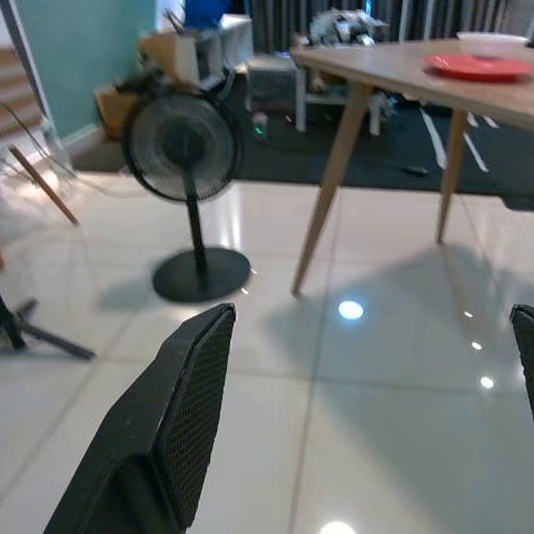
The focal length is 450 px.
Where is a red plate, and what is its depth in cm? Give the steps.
Location: (483, 67)
Opposite edges: (427, 64), (531, 73)
Size in pixels = √((531 − 427)² + (73 − 64)²) = 104 px
Actual size ≈ 17.5 cm
Depth = focal length × actual size ÷ size in pixels = 450 × 17.5 ÷ 104 = 75.7 cm
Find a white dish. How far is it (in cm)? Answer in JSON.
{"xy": [492, 42], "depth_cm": 87.4}
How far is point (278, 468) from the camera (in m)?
0.846
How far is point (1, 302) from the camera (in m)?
1.012
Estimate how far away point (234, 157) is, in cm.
116.9
